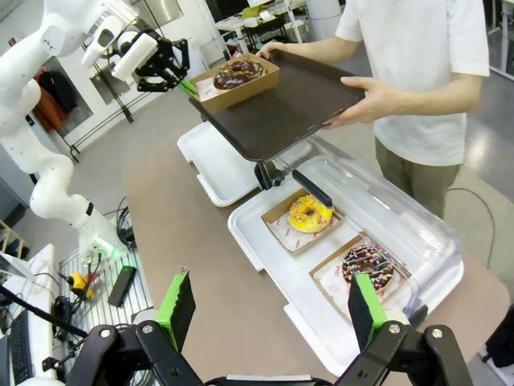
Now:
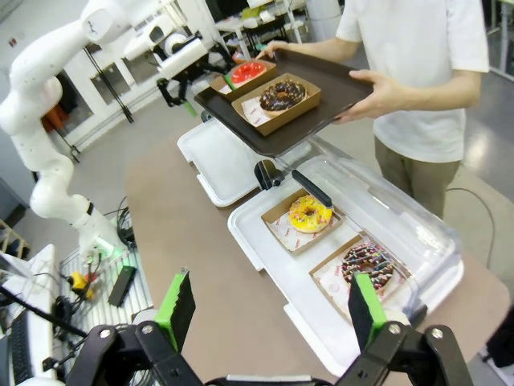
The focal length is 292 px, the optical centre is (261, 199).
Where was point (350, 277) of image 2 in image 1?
[350, 277]
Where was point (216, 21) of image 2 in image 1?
[216, 20]
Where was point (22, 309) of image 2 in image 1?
[22, 309]
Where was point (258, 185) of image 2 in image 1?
[258, 185]
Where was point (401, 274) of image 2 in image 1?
[401, 274]
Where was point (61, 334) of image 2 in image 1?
[61, 333]
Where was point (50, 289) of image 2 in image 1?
[50, 289]
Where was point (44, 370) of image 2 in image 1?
[44, 370]
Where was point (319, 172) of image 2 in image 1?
[319, 172]
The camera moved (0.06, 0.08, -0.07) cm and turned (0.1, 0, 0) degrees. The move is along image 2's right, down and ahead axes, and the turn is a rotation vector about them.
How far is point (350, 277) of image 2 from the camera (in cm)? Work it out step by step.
Match in image 1: (350, 277)
Lens distortion: too large to triangulate
Estimated depth ≈ 47.7 cm
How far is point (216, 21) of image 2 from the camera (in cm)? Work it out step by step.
Match in image 1: (216, 20)
Lens distortion: too large to triangulate
Estimated depth ≈ 353.6 cm
